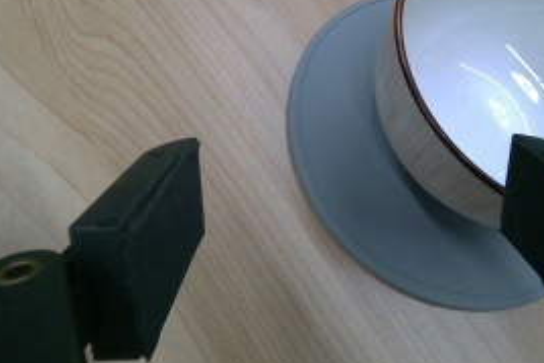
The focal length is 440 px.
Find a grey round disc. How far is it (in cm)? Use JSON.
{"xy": [443, 258], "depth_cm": 18.0}
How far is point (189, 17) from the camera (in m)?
0.21
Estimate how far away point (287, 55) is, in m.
0.21
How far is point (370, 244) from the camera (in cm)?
17.7
